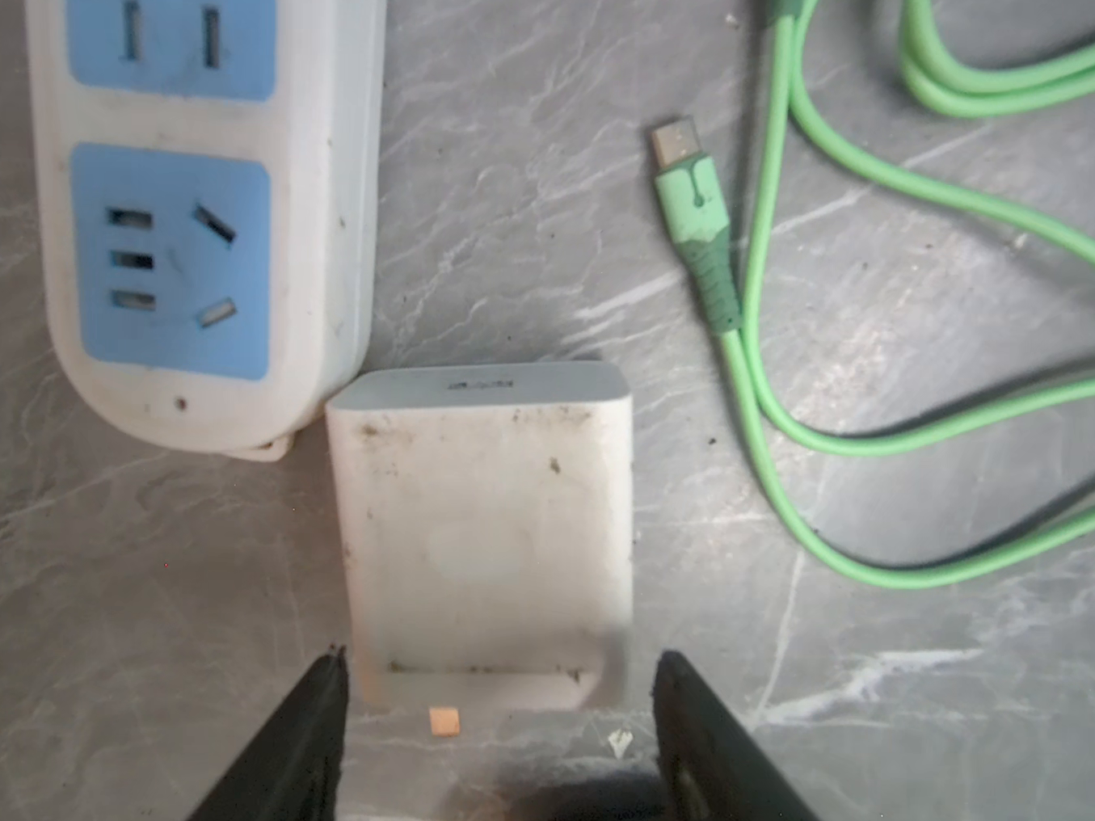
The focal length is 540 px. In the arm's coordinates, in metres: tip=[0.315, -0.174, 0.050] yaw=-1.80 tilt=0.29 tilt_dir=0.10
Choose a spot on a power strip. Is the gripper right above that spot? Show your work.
Power strip: pixel (204, 9)
Where the gripper would land: (505, 666)
Error right in the image: about -0.045 m
Error up in the image: about 0.104 m
Image right, in the arm's axes = (cos(yaw), sin(yaw)) = (cos(-1.80), sin(-1.80)) = (-0.227, -0.974)
Image up, in the arm's axes = (-sin(yaw), cos(yaw)) = (0.974, -0.227)
Move = error right * image right + error up * image up = -0.045 * (-0.227, -0.974) + 0.104 * (0.974, -0.227) = (0.112, 0.020) m
Goal = tip + move = (0.315, -0.174) + (0.112, 0.020) = (0.427, -0.154) m
Length of the move = sqrt(0.112^2 + 0.020^2) = 0.114 m
Lined up (within 0.02 m)? 0.114 >= 0.02, so no
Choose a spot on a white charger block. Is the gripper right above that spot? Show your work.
White charger block: pixel (483, 460)
Where the gripper would land: (505, 666)
Error right in the image: about -0.004 m
Error up in the image: about 0.037 m
Image right, in the arm's axes = (cos(yaw), sin(yaw)) = (cos(-1.80), sin(-1.80)) = (-0.227, -0.974)
Image up, in the arm's axes = (-sin(yaw), cos(yaw)) = (0.974, -0.227)
Move = error right * image right + error up * image up = -0.004 * (-0.227, -0.974) + 0.037 * (0.974, -0.227) = (0.037, -0.005) m
Goal = tip + move = (0.315, -0.174) + (0.037, -0.005) = (0.352, -0.179) m
Length of the move = sqrt(0.037^2 + (-0.005)^2) = 0.037 m
Lined up (within 0.02 m)? 0.037 >= 0.02, so no
